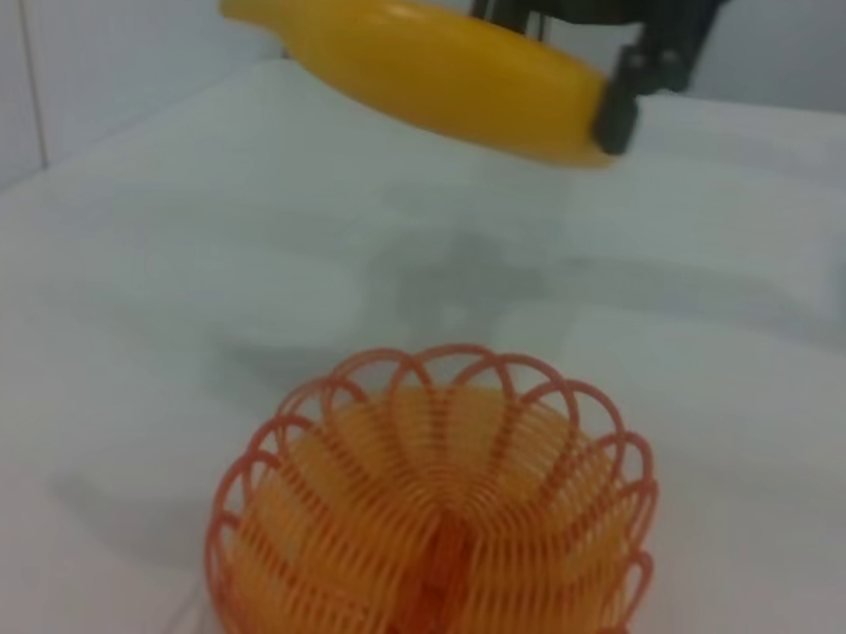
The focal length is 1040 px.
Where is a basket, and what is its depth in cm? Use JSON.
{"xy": [439, 511], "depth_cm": 36.1}
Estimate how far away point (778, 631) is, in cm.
33.0
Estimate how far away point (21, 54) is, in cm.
66.8
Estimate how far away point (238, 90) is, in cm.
89.1
